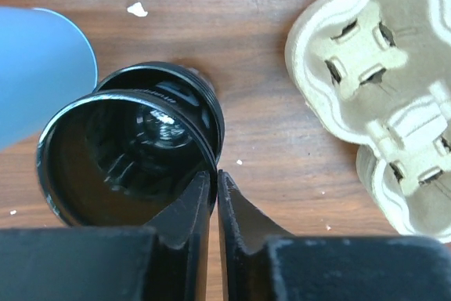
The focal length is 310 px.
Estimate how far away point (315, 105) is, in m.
0.21
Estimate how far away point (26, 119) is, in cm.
20.8
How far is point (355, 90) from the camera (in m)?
0.25
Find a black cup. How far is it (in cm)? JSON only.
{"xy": [121, 151], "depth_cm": 20.5}
